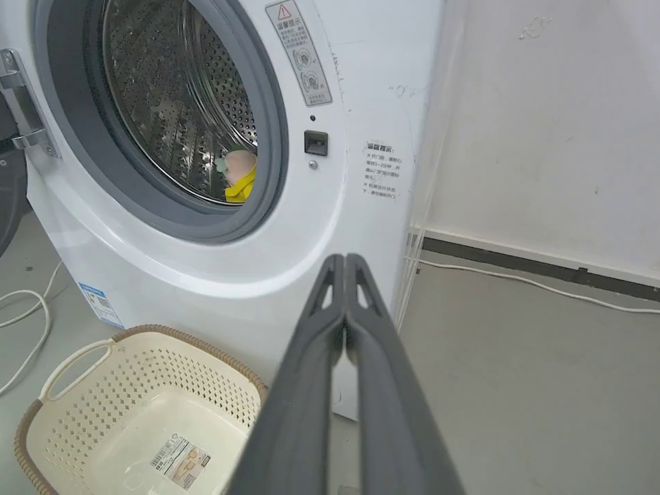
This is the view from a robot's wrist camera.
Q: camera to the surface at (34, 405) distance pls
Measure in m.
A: about 0.447m
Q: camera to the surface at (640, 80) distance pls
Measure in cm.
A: about 58.3cm
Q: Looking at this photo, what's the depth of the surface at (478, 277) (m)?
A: about 0.864m
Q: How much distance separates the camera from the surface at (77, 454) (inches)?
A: about 19.7in
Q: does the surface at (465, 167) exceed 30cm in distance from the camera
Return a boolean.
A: true
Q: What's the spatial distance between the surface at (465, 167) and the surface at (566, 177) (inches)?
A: about 8.3in
